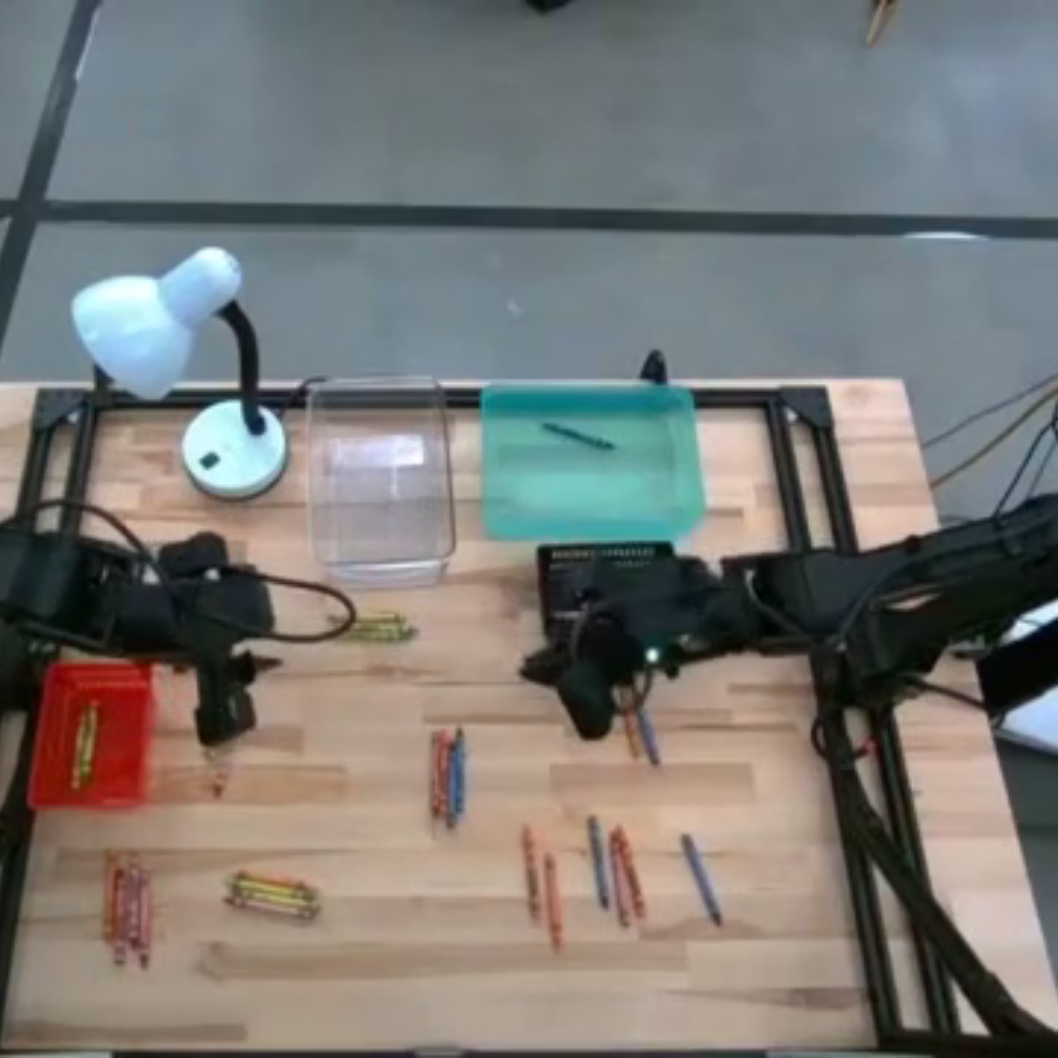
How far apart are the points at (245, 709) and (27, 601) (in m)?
0.20
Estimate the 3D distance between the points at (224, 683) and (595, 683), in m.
0.31
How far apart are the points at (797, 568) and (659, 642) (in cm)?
12.4
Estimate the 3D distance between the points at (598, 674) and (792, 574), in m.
0.17
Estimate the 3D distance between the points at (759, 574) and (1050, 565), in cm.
19.8
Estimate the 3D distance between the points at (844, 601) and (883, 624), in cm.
22.3
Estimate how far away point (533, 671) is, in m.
0.86
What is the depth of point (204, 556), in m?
0.82
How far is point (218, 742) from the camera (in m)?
0.78
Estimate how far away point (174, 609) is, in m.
0.66
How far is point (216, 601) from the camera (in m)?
0.69
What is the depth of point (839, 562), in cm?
72.3
